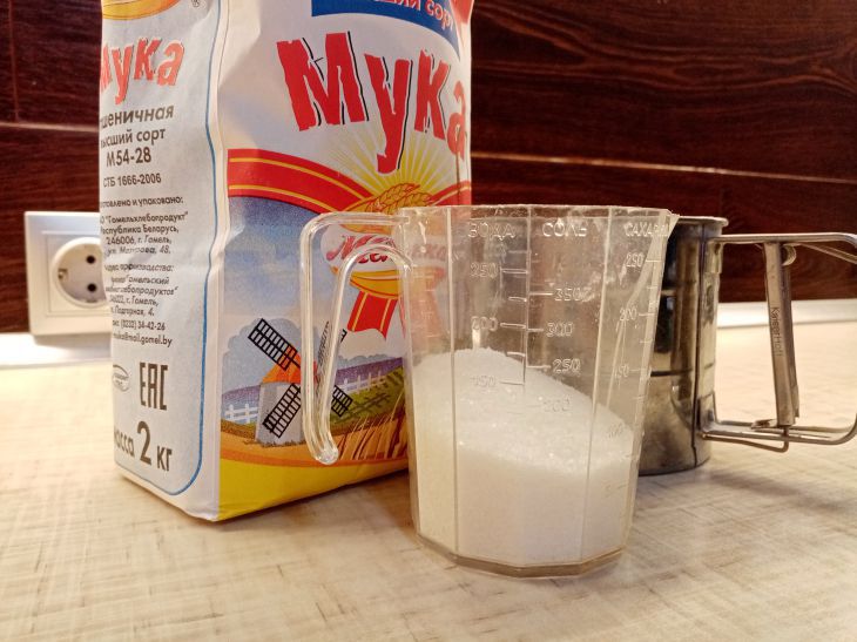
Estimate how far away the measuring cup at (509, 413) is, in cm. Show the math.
Endpoints: (301, 390), (647, 390)
Real span ≈ 10.0 cm
Apparent span = 647 - 301 = 346 px
Focal length ≈ 640 px
Distance from the camera = focal length · real span / apparent span = 640 · 10.0 / 346 = 18.5 cm
